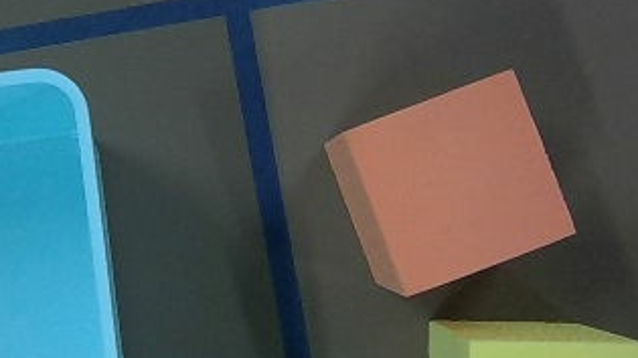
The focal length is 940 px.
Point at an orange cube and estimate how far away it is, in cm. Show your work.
Location: (446, 181)
Endpoints: (418, 105), (480, 268)
Apparent span = sqrt((480 - 418)^2 + (268 - 105)^2) = 174 px
Physical span ≈ 6.0 cm
Distance = focal length * physical span / apparent span = 940 * 6.0 / 174 = 32.4 cm
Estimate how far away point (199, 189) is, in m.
0.38
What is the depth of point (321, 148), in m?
0.38
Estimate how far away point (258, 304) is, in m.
0.38
